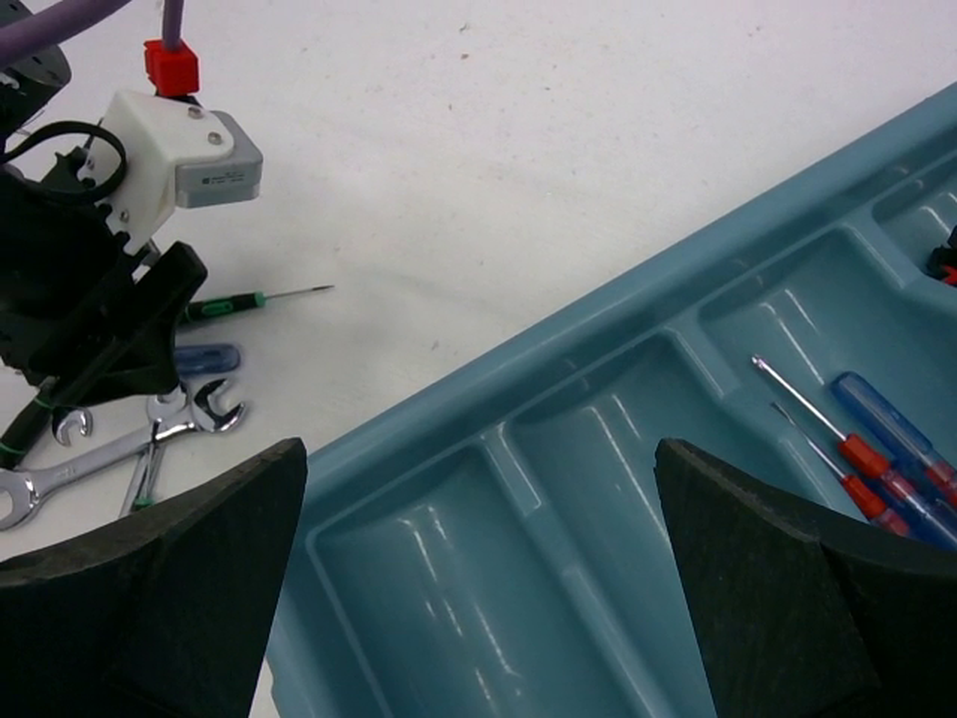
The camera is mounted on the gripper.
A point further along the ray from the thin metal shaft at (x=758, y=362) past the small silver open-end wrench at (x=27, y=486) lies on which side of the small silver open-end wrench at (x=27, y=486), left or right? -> left
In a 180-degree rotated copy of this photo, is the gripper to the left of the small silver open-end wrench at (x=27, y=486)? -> yes
